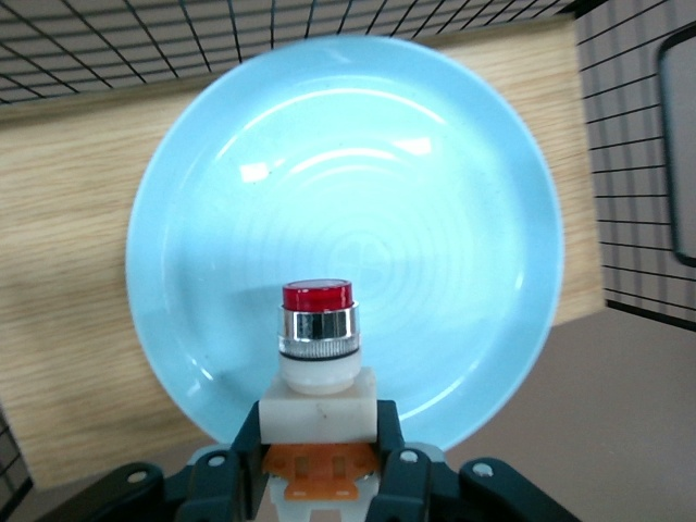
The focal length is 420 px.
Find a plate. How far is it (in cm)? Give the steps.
Location: (359, 175)
Edge pixels: (128, 234), (562, 247)
Apparent span = sqrt((562 - 128)^2 + (247 - 234)^2) = 434 px
True span: about 19.7 cm
Depth = focal length * true span / apparent span = 420 * 19.7 / 434 = 19.1 cm
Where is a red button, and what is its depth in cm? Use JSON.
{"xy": [319, 355], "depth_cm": 13.3}
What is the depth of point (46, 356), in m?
0.175
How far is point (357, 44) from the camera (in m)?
0.170
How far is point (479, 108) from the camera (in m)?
0.193
